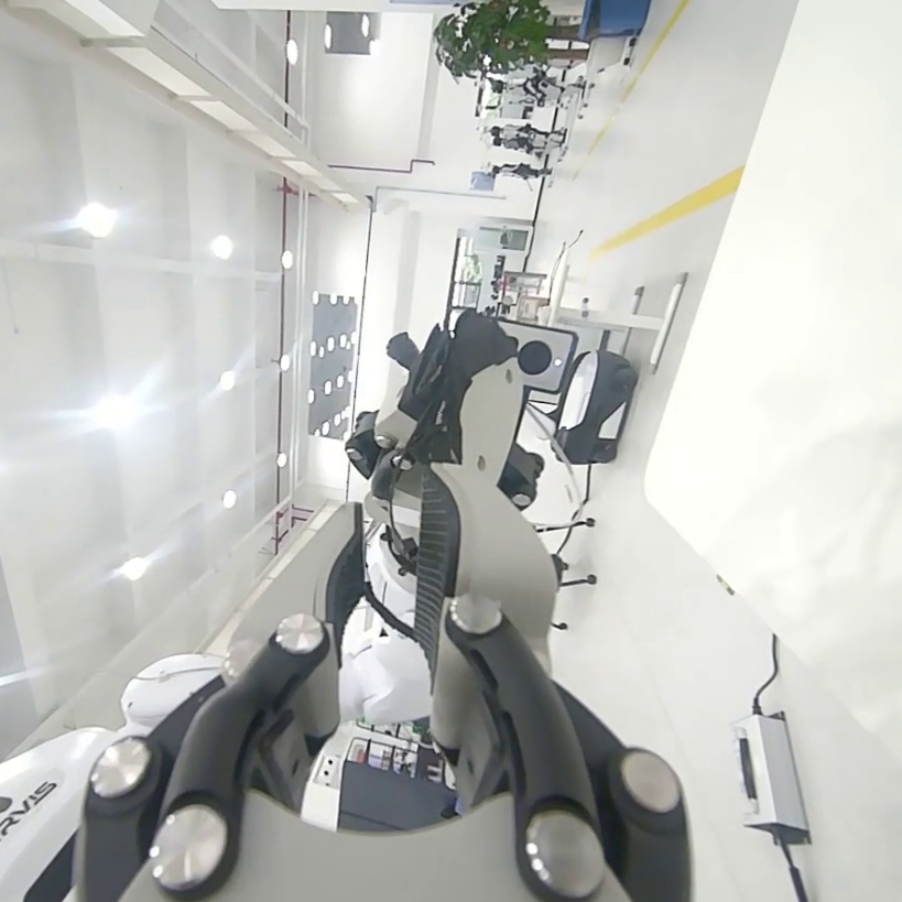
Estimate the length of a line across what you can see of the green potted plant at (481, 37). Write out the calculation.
True size ≈ 101.4 cm
Opposite edges: (435, 46), (553, 24)
Size in pixels = √((553 − 435)² + (46 − 24)²) = 120 px
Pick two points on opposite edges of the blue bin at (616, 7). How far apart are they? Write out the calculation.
True size ≈ 46.1 cm
Opposite edges: (584, 7), (648, 12)
Size in pixels = √((648 − 584)² + (12 − 7)²) = 64 px
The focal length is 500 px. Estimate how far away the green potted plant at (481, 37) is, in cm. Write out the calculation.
Distance = focal length × true size ÷ size in pixels = 500 × 101.4 ÷ 120 = 422.5 cm
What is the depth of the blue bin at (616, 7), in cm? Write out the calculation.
Distance = focal length × true size ÷ size in pixels = 500 × 46.1 ÷ 64 = 360.2 cm
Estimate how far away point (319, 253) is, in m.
7.711
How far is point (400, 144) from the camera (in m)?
6.754
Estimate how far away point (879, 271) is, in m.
0.325
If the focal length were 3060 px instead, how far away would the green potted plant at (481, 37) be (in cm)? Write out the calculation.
Distance = focal length × true size ÷ size in pixels = 3060 × 101.4 ÷ 120 = 2585.7 cm
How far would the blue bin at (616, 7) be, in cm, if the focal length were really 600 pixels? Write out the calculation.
Distance = focal length × true size ÷ size in pixels = 600 × 46.1 ÷ 64 = 432.2 cm
